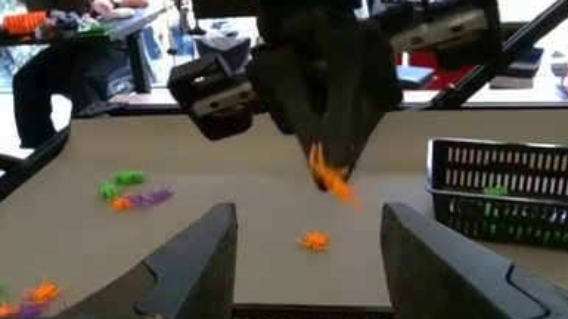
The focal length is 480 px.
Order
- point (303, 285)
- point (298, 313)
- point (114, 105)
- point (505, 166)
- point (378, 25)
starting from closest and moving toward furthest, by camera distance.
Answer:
point (378, 25) < point (298, 313) < point (303, 285) < point (505, 166) < point (114, 105)

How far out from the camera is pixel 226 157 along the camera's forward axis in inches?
23.75

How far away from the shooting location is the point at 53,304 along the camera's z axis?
37.8cm

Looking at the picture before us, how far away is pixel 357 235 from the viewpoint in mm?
451

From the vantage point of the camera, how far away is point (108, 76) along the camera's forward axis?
2.273 meters

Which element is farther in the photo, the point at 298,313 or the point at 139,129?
the point at 139,129

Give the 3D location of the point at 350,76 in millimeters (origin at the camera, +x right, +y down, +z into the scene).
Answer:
(32, -41, 235)

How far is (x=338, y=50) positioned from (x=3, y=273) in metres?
0.366

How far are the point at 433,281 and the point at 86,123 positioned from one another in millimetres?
666

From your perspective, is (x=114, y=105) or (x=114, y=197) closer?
(x=114, y=197)

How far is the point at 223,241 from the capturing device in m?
0.087

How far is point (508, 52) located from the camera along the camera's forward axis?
1.950ft

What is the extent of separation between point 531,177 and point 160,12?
210.2 centimetres

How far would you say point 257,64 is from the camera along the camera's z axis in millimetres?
259

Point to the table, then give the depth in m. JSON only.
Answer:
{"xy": [263, 179], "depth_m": 0.552}

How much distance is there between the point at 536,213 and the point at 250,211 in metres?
0.257

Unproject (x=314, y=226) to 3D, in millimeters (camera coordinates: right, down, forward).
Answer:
(29, 65, 467)

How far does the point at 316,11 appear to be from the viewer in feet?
0.843
